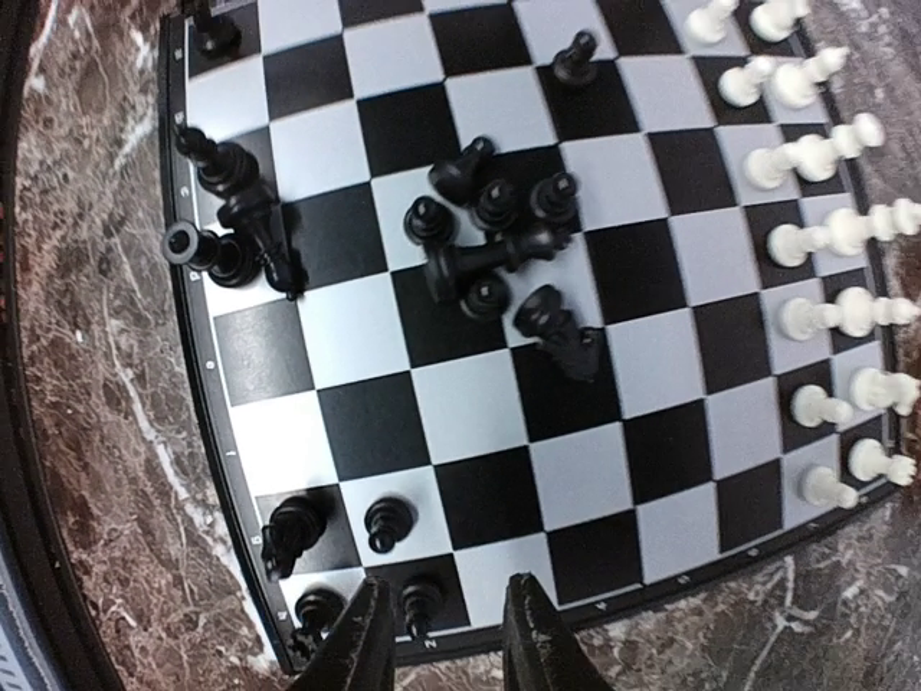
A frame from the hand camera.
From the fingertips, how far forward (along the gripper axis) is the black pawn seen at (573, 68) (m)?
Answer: 0.110 metres
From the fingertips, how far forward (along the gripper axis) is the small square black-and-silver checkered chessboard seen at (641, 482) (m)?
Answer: 0.058 metres
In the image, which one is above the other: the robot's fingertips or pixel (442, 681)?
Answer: The robot's fingertips
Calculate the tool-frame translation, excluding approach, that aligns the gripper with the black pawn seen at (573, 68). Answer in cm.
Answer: 4.2 centimetres to the right and 10.9 centimetres up
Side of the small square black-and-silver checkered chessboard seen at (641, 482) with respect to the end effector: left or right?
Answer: Right
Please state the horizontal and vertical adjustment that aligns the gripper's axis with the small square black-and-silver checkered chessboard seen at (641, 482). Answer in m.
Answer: 0.065 metres to the right and 0.022 metres down
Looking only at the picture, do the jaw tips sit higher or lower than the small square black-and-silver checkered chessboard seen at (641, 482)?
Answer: Lower
